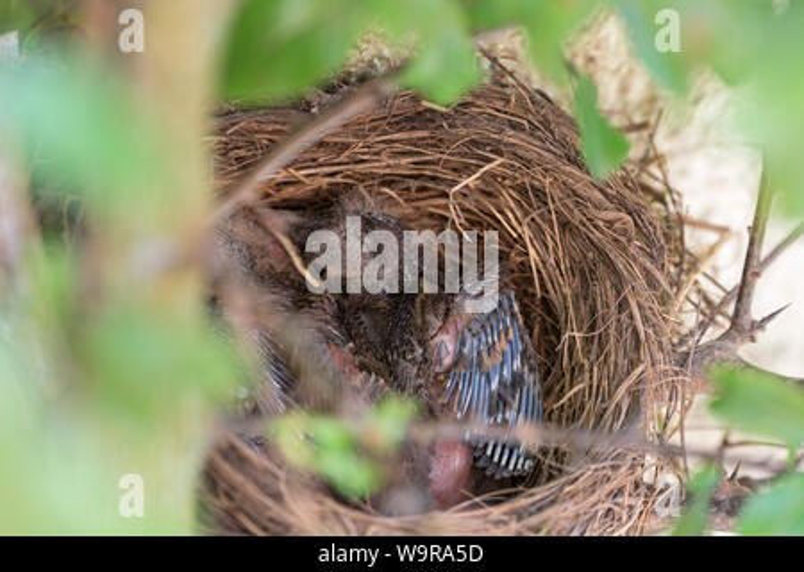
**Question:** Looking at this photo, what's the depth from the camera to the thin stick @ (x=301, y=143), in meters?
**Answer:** It's roughly 0.292 m from the lens.

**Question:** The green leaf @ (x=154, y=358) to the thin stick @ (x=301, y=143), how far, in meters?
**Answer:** Around 0.096 m, point to point.

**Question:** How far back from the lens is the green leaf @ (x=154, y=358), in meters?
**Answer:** Estimated at 0.207 m.

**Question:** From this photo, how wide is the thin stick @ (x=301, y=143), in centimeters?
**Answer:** I'd say 0.4 cm.

